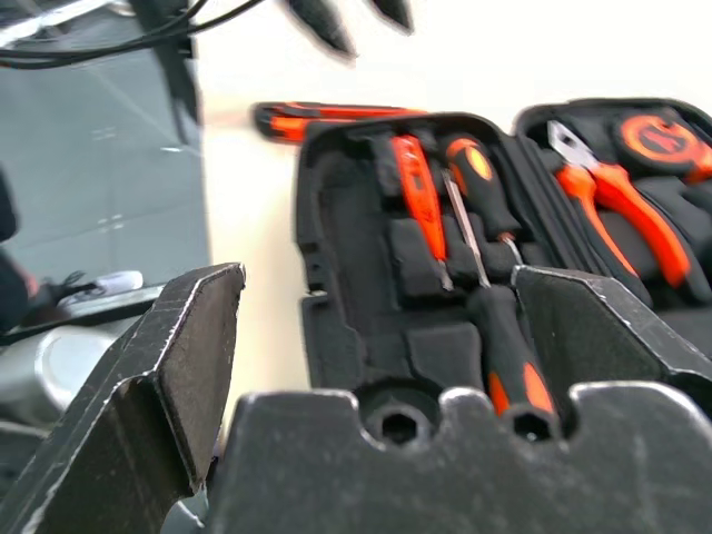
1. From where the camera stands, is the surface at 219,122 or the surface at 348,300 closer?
the surface at 348,300
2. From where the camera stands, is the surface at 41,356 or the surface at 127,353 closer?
the surface at 127,353
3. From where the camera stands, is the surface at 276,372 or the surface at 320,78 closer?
the surface at 276,372
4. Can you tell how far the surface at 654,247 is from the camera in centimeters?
24.5 centimeters
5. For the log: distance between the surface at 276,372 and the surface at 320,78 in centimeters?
27.5 centimeters
